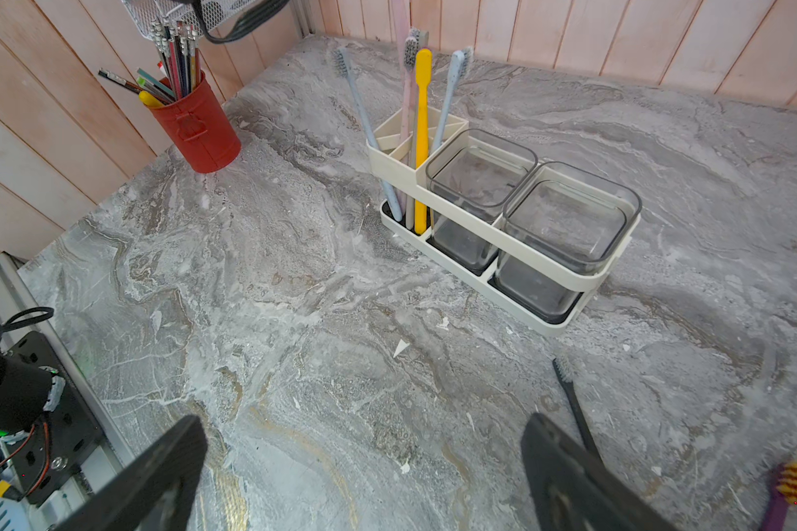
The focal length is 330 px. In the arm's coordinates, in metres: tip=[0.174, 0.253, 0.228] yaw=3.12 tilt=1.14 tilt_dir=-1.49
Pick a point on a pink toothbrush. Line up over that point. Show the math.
Pink toothbrush: at (405, 104)
Going straight down, the gripper lands at: (422, 492)
Offset right in the picture ≈ 0.020 m (as if seen from straight overhead; perspective puts the point's pixel left of the landing spot)
Offset up in the picture ≈ 0.266 m
Picture right, in the arm's axes = (cos(yaw), sin(yaw)) = (cos(3.12), sin(3.12)) = (-1.000, 0.022)
Picture up, in the arm's axes = (-sin(yaw), cos(yaw)) = (-0.022, -1.000)
Move = offset right × picture right + offset up × picture up = 0.020 × (-1.000, 0.022) + 0.266 × (-0.022, -1.000) = (-0.026, -0.266) m
Target = tip + move = (0.174, 0.253) + (-0.026, -0.266) = (0.148, -0.013) m
Length of the move = √((-0.026)² + (-0.266)²) = 0.267 m
Already lined up (within 0.02 m)? 0.267 ≥ 0.02, so no
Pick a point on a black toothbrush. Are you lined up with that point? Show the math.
Black toothbrush: at (571, 399)
Going straight down, the gripper lands at: (422, 492)
Offset right in the picture ≈ 0.130 m
Offset up in the picture ≈ 0.059 m
Picture right, in the arm's axes = (cos(yaw), sin(yaw)) = (cos(3.12), sin(3.12)) = (-1.000, 0.022)
Picture up, in the arm's axes = (-sin(yaw), cos(yaw)) = (-0.022, -1.000)
Move = offset right × picture right + offset up × picture up = 0.130 × (-1.000, 0.022) + 0.059 × (-0.022, -1.000) = (-0.131, -0.056) m
Target = tip + move = (0.174, 0.253) + (-0.131, -0.056) = (0.043, 0.197) m
Length of the move = √((-0.131)² + (-0.056)²) = 0.142 m
Lined up (within 0.02 m)? 0.142 ≥ 0.02, so no
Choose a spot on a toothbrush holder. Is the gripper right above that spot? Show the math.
Toothbrush holder: at (390, 162)
Going straight down, the gripper lands at: (422, 492)
Offset right in the picture ≈ 0.000 m
Offset up in the picture ≈ 0.241 m
Picture right, in the arm's axes = (cos(yaw), sin(yaw)) = (cos(3.12), sin(3.12)) = (-1.000, 0.022)
Picture up, in the arm's axes = (-sin(yaw), cos(yaw)) = (-0.022, -1.000)
Move = offset right × picture right + offset up × picture up = 0.000 × (-1.000, 0.022) + 0.241 × (-0.022, -1.000) = (-0.005, -0.241) m
Target = tip + move = (0.174, 0.253) + (-0.005, -0.241) = (0.169, 0.012) m
Length of the move = √((-0.005)² + (-0.241)²) = 0.241 m
Lined up (within 0.02 m)? 0.241 ≥ 0.02, so no
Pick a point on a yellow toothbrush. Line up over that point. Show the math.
Yellow toothbrush: at (422, 133)
Going straight down, the gripper lands at: (422, 492)
Offset right in the picture ≈ 0.033 m
Offset up in the picture ≈ 0.248 m
Picture right, in the arm's axes = (cos(yaw), sin(yaw)) = (cos(3.12), sin(3.12)) = (-1.000, 0.022)
Picture up, in the arm's axes = (-sin(yaw), cos(yaw)) = (-0.022, -1.000)
Move = offset right × picture right + offset up × picture up = 0.033 × (-1.000, 0.022) + 0.248 × (-0.022, -1.000) = (-0.038, -0.247) m
Target = tip + move = (0.174, 0.253) + (-0.038, -0.247) = (0.136, 0.006) m
Length of the move = √((-0.038)² + (-0.247)²) = 0.250 m
Already lined up (within 0.02 m)? 0.250 ≥ 0.02, so no
